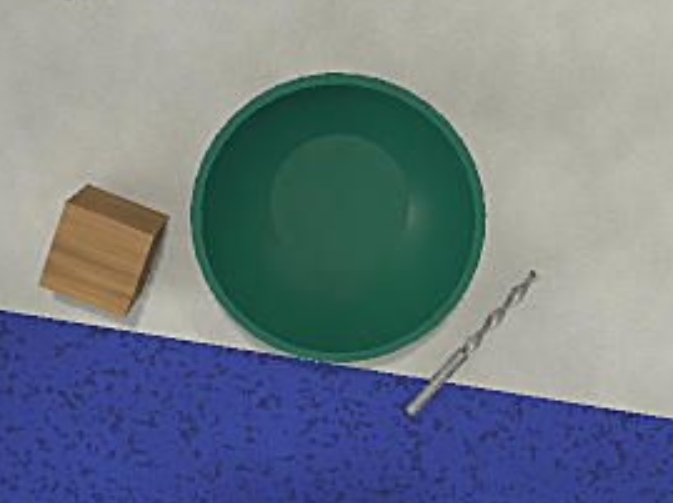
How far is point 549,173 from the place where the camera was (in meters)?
0.353

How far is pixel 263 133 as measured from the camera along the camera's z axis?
13.32 inches

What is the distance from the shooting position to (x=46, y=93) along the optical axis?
0.351 m

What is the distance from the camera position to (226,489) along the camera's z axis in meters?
0.383

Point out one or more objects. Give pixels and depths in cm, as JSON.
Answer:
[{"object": "bowl", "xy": [339, 216], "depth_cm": 35.4}, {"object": "cube", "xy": [103, 251], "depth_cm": 33.4}]

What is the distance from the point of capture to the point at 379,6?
34.2 centimetres

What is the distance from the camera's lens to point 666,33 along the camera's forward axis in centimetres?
34.1

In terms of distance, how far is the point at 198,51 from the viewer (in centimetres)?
34.6

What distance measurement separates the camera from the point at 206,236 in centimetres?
33.2
